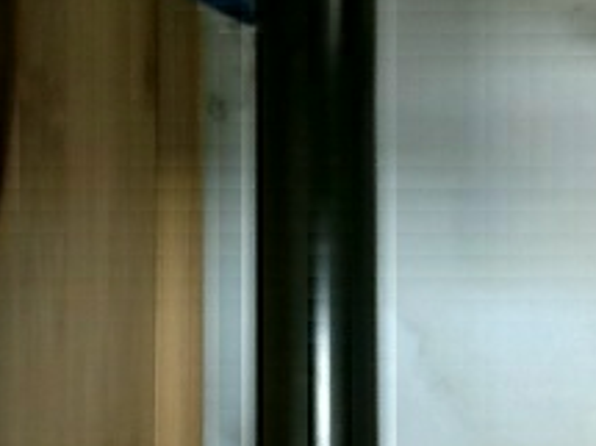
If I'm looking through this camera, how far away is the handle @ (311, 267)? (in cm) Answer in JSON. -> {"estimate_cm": 14.2}
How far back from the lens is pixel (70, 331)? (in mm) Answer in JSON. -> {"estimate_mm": 157}
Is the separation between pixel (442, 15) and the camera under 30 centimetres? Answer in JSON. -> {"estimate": true}
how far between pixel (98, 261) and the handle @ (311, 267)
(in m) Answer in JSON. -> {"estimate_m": 0.052}
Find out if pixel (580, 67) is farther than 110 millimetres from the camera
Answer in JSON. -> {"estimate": true}
